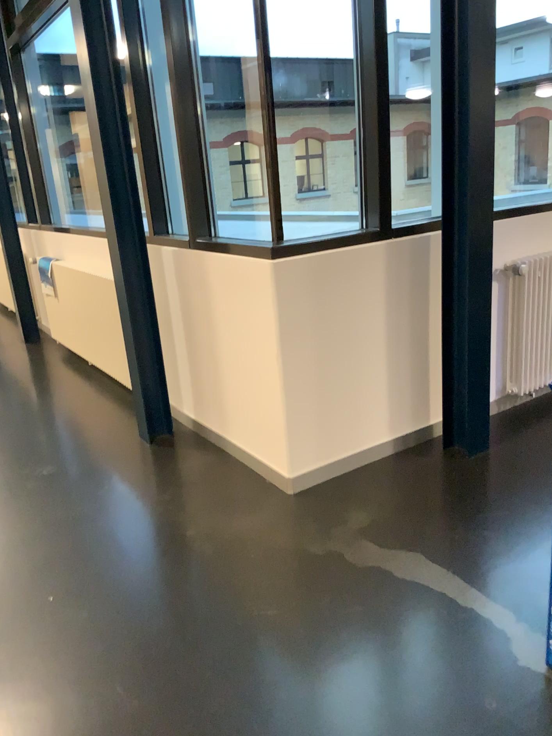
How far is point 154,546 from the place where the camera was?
8.30 ft

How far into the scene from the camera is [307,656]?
188 cm

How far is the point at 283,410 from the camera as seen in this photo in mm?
2687

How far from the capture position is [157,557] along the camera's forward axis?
245 centimetres

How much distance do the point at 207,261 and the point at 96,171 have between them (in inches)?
29.3

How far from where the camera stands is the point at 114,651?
1.97 metres

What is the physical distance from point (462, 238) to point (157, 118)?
1749 mm

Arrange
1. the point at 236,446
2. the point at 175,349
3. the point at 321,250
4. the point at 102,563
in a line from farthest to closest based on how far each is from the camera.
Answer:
the point at 175,349, the point at 236,446, the point at 321,250, the point at 102,563

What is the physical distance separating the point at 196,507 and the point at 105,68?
2.15 meters

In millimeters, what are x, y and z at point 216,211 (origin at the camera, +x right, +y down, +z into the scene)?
(-351, -920, 3654)

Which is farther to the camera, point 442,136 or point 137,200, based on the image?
point 137,200

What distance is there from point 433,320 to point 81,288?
2395 millimetres

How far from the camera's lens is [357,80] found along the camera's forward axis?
104 inches

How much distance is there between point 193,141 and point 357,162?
820 millimetres

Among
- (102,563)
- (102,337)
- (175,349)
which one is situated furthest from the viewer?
(102,337)

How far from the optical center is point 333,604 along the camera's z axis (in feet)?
6.88

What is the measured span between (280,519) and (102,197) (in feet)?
5.94

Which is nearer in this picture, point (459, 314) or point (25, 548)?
point (25, 548)

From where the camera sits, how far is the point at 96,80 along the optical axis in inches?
117

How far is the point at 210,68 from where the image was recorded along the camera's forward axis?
3.33 m

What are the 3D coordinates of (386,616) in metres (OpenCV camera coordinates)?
(0.36, 0.80, 2.02)

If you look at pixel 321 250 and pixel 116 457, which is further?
pixel 116 457

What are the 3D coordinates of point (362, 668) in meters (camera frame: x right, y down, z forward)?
(0.25, 0.87, 1.82)
